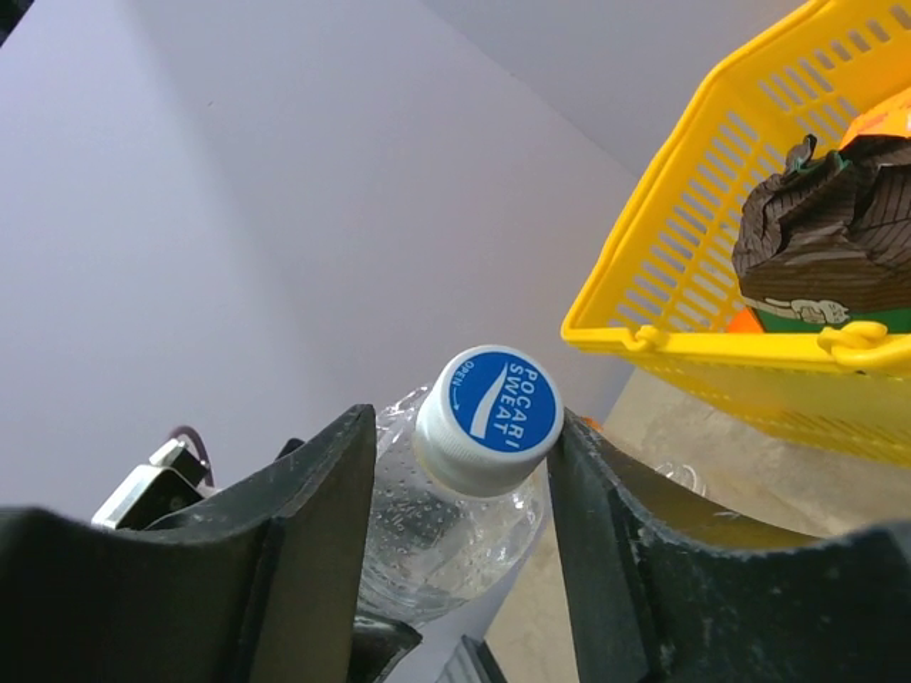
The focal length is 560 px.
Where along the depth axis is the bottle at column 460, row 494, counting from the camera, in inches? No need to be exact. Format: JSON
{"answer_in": 5}
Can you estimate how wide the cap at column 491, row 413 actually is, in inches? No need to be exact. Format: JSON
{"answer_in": 1}
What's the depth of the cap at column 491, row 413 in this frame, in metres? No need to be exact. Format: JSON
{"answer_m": 0.12}
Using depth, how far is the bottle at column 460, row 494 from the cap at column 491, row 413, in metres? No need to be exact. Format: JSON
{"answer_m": 0.03}
